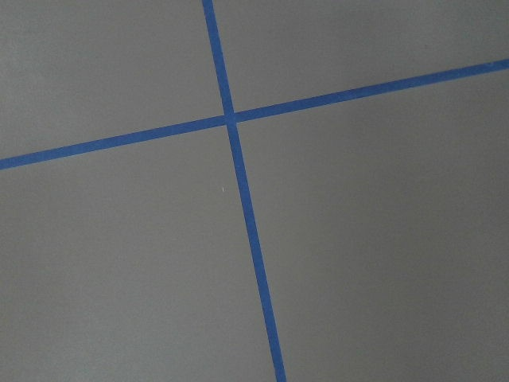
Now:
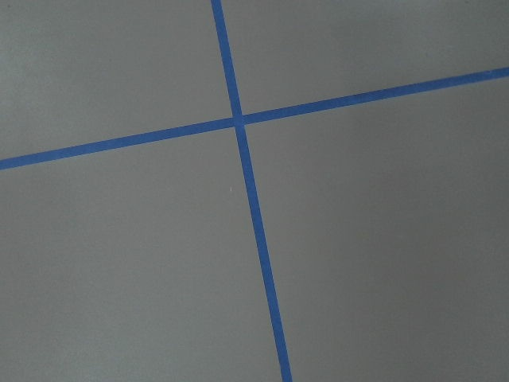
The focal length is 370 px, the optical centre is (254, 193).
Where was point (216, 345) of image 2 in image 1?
[210, 347]
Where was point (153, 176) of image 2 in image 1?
[143, 176]
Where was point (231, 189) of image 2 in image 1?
[223, 189]
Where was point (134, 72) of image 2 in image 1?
[121, 69]
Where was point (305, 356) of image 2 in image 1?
[299, 357]
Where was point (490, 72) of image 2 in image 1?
[492, 64]
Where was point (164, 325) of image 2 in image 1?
[157, 327]
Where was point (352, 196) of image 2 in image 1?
[348, 196]
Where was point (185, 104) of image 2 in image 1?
[175, 102]
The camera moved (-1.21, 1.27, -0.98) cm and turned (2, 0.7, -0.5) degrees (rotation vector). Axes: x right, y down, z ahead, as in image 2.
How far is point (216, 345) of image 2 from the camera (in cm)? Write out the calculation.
In image 1: (210, 347)
Lens distortion: small
Without the rotation = (210, 347) rotated by (-2, -0.7, 0.5) degrees = (203, 362)
Parallax in y = 362 - 345 = 17 px
Pixels from centre = 362 - 193 = 169 px
Depth = (focal length × move down - pixels from centre × move ahead) / parallax = (370 × 1.27 - 169 × (-0.98)) / 17 = (469.9 - (-165.62)) / 17 = 635.52 / 17 = 37.4 cm
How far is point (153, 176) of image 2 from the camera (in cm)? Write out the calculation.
In image 1: (143, 176)
Lens distortion: small
Without the rotation = (143, 176) rotated by (-2, -0.7, 0.5) degrees = (138, 188)
Parallax in x = 138 - 153 = -15 px
Pixels from centre = 138 - 254 = -116 px
Depth = (focal length × move right - pixels from centre × move ahead) / parallax = (370 × (-1.21) - (-116) × (-0.98)) / (-15) = (-447.7 - 113.68) / (-15) = -561.38 / (-15) = 37.4 cm
